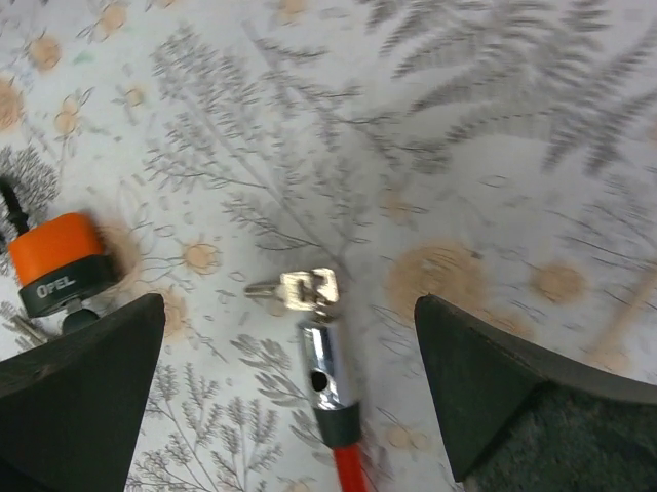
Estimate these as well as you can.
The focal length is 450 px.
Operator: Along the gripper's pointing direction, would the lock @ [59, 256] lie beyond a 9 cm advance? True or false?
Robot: False
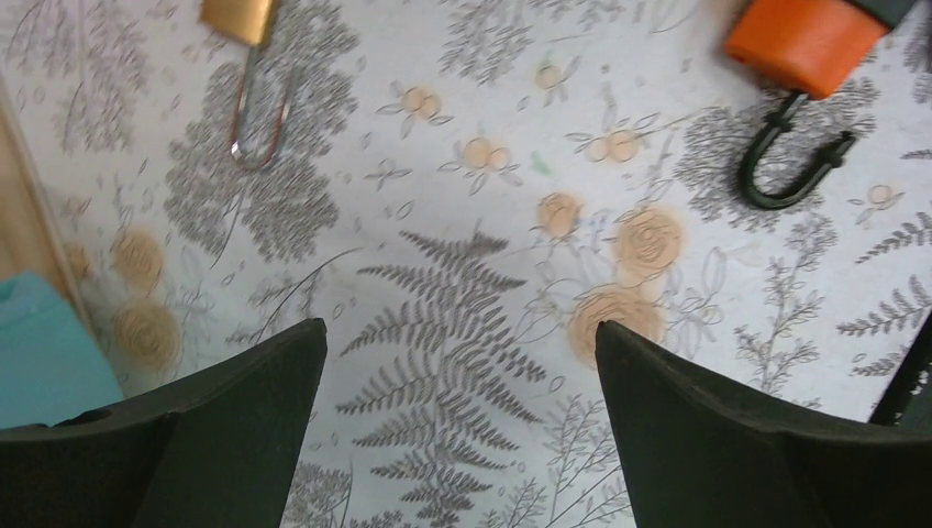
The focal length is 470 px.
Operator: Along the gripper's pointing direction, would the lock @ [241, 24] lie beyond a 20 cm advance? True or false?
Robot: False
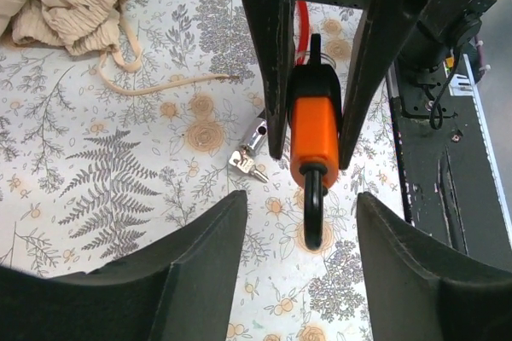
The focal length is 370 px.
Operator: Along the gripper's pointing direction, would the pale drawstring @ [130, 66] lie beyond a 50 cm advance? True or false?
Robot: False
